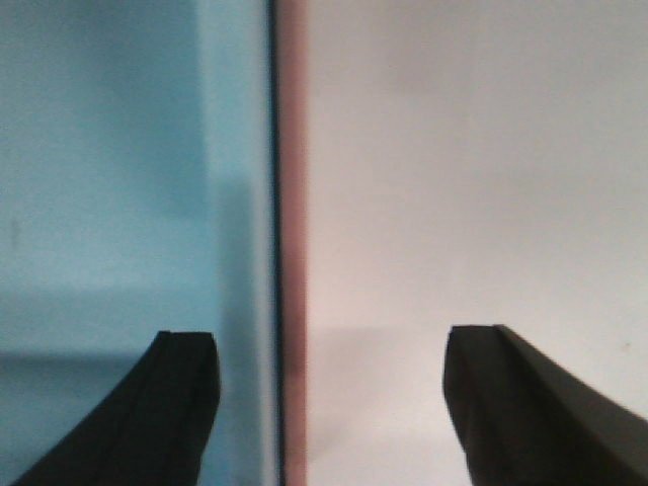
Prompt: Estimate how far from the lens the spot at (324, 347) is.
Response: It's 19.8 cm away.

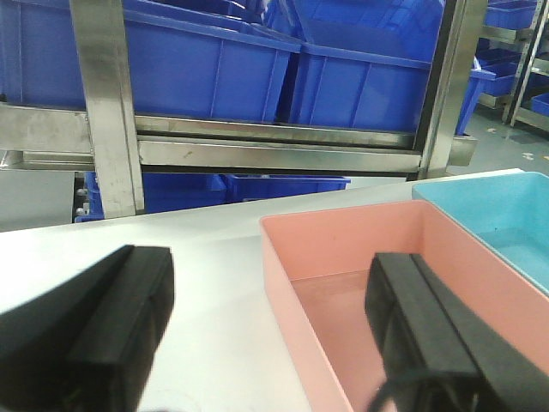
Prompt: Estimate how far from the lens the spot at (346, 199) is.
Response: It's 78.8 cm away.

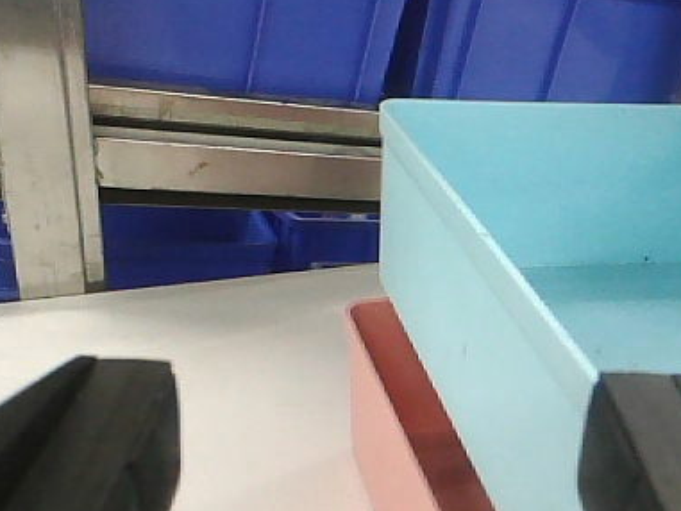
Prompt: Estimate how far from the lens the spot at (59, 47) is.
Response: It's 57.8 cm away.

